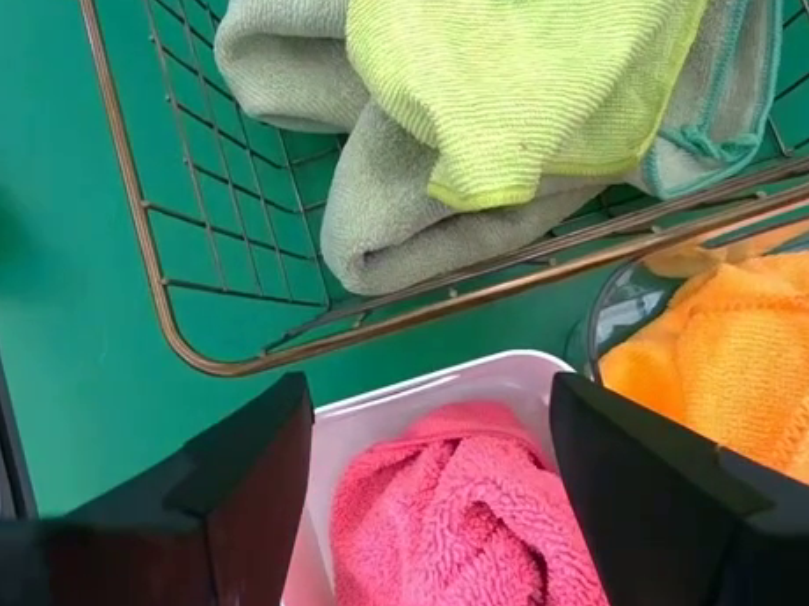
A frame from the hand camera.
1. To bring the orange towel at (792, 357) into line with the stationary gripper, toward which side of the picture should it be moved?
left
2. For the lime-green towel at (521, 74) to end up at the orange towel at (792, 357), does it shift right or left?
right
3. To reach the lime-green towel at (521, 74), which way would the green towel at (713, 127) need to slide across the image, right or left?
left
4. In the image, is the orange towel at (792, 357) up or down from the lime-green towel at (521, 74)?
down
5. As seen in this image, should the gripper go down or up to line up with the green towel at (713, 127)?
up
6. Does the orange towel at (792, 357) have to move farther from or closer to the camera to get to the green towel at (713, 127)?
farther
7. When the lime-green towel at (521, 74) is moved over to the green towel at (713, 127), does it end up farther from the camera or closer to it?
farther
